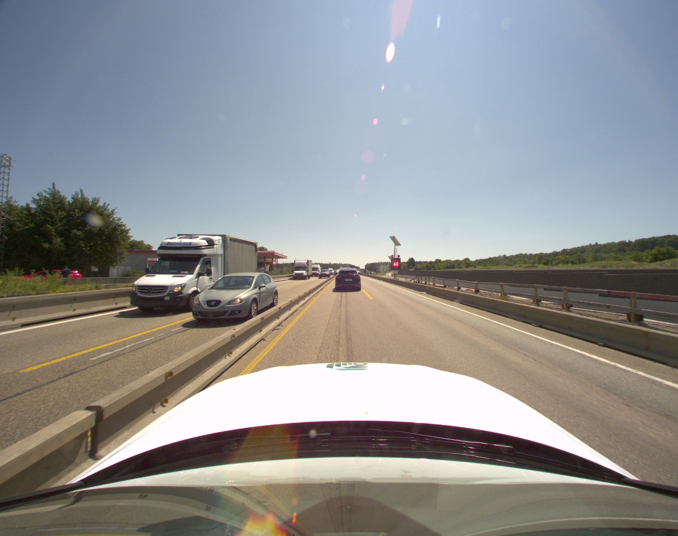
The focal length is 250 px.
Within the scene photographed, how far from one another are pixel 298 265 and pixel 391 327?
35.2 metres

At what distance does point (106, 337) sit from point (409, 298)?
11.1 m

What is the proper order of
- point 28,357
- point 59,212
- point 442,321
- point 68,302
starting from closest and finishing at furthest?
point 28,357, point 442,321, point 68,302, point 59,212

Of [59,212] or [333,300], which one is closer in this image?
[333,300]

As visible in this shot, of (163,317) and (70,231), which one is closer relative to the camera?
(163,317)

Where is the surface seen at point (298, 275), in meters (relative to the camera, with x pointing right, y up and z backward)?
(-7.04, -1.44, -39.28)

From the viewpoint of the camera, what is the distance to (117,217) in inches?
1052

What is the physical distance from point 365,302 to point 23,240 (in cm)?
3092

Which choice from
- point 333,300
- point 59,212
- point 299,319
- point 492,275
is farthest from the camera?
point 492,275

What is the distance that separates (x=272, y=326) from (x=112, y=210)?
110ft

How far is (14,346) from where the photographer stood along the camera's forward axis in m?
5.16

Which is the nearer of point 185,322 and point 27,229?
point 185,322

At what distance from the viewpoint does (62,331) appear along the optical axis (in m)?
6.41

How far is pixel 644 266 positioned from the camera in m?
75.1

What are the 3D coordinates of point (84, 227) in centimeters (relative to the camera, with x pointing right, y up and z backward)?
(-2632, 386, -2574)

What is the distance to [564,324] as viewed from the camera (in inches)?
245

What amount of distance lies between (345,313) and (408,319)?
6.88ft

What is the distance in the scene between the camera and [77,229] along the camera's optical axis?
1010 inches

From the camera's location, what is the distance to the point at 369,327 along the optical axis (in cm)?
639

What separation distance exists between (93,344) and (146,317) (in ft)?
10.4

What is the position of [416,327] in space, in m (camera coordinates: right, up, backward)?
(1.87, -1.53, -6.51)

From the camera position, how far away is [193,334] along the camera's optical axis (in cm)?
605

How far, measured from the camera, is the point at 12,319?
22.3ft
